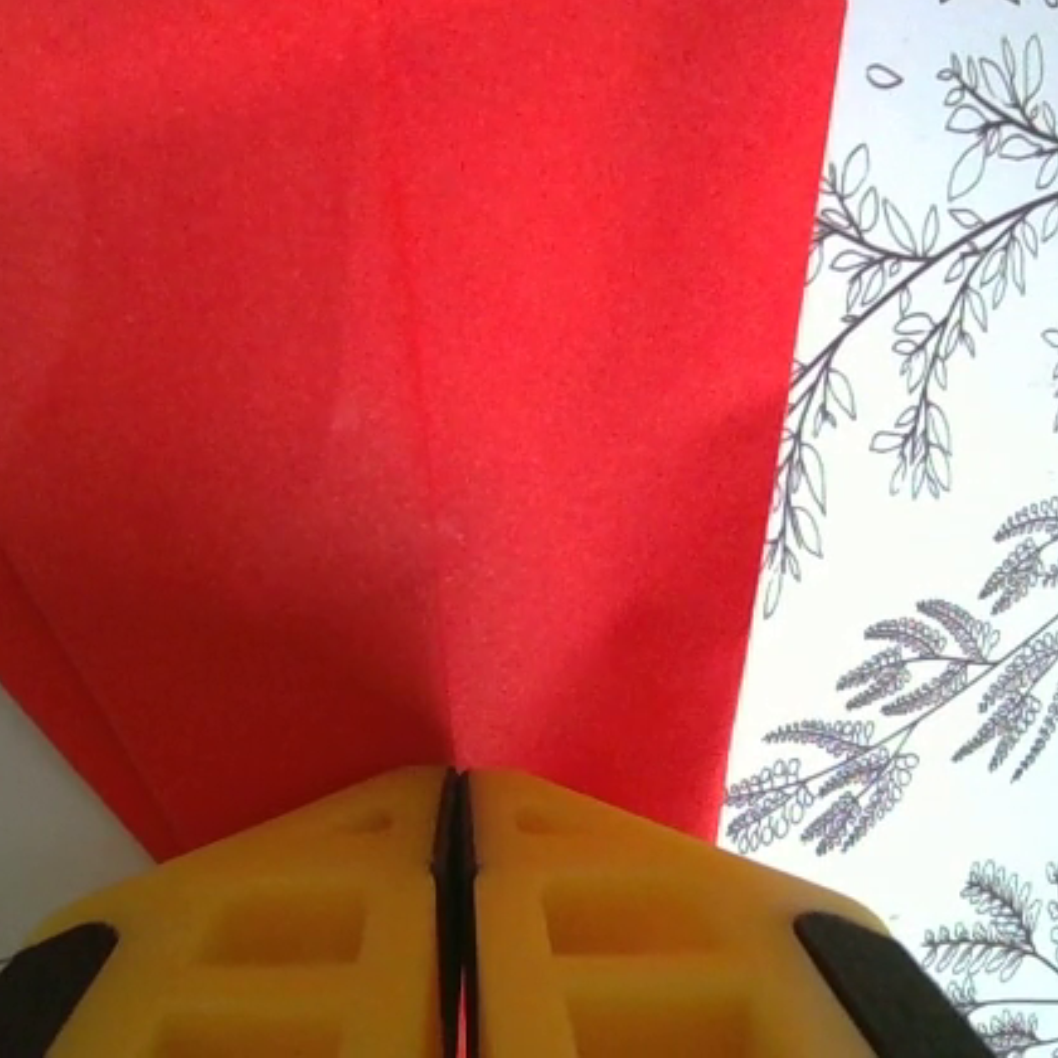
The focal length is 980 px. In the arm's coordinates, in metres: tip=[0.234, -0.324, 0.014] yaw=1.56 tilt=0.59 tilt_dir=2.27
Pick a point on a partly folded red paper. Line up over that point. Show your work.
Partly folded red paper: at (379, 303)
Spot straight below the gripper: (448, 809)
Gap right in the picture ≈ -0.008 m
Gap up in the picture ≈ 0.048 m
Picture right, in the arm's axes = (cos(yaw), sin(yaw)) = (cos(1.56), sin(1.56)) = (0.011, 1.000)
Picture up, in the arm's axes = (-sin(yaw), cos(yaw)) = (-1.000, 0.011)
Move = gap right × picture right + gap up × picture up = -0.008 × (0.011, 1.000) + 0.048 × (-1.000, 0.011) = (-0.048, -0.007) m
Target = tip + move = (0.234, -0.324) + (-0.048, -0.007) = (0.186, -0.331) m
Length of the move = √((-0.048)² + (-0.007)²) = 0.049 m
Lined up before the move (within 0.02 m)? 0.049 ≥ 0.02, so no
